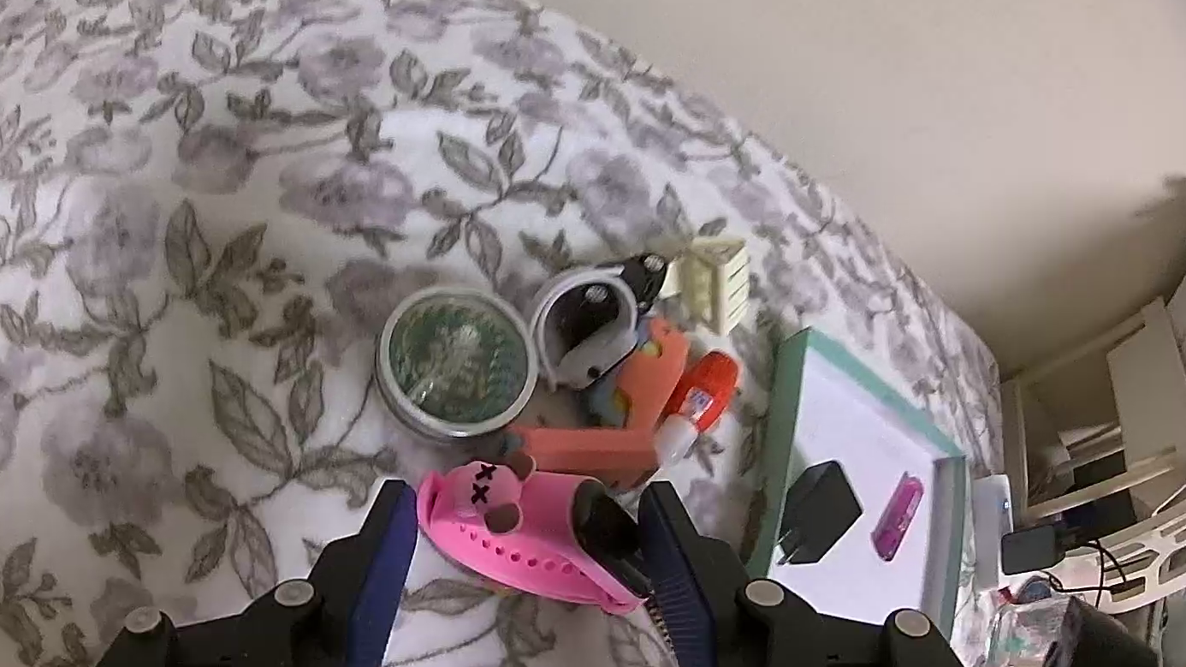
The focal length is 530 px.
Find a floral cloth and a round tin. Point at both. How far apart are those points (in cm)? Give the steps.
Floral cloth: at (142, 205), depth ≈ 20.9 cm
Round tin: at (456, 367), depth ≈ 22.5 cm
Difference across the image ≈ 18.5 cm
Depth difference = 22.5 − 20.9 = 1.6 cm
Straight-line distance = √(difference across the image² + depth difference²) = √(18.5² + 1.6²) = 18.6 cm
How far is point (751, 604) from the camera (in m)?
0.070
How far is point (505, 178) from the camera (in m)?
0.305
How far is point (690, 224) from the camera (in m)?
0.336
